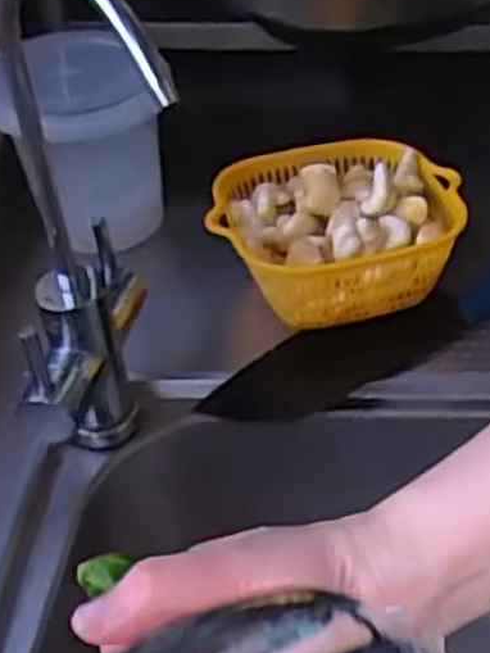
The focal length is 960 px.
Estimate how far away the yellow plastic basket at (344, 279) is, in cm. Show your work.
Endpoints: (203, 221), (469, 221)
True size: about 16.7 cm
Apparent size = 469 - 203 = 266 px
Depth = focal length * true size / apparent size = 960 * 16.7 / 266 = 60.3 cm
